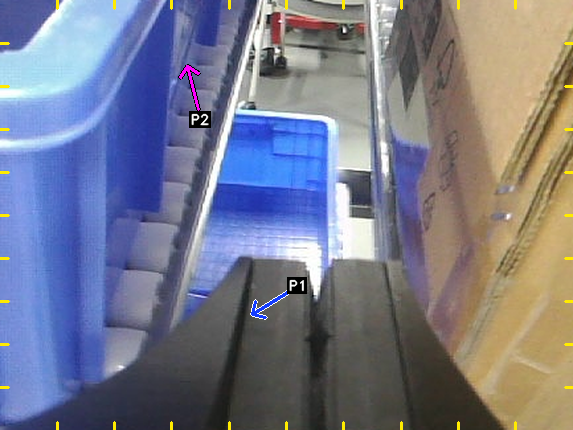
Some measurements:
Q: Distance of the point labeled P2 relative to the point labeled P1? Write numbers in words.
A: thirty-nine centimetres
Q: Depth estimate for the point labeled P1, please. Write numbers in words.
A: ten centimetres
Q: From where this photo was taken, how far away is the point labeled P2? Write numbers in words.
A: forty-six centimetres
